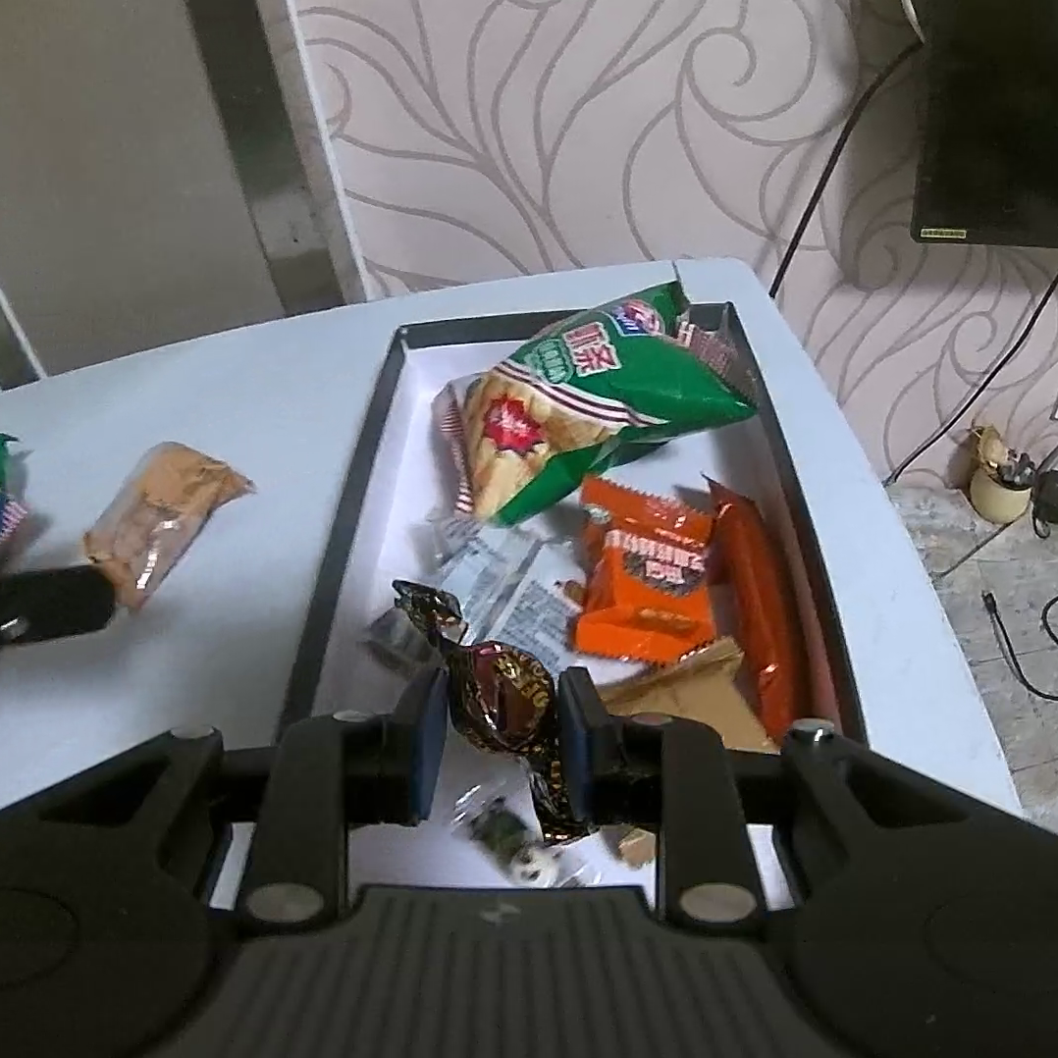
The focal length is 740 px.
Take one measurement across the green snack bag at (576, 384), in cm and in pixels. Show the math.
Real size ≈ 6.3 cm
Edge pixels: (549, 325), (613, 465)
Apparent size = √((613 - 549)² + (465 - 325)²) = 154 px
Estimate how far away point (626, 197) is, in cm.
54.0
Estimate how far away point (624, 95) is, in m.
0.48
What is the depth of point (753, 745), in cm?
19.9
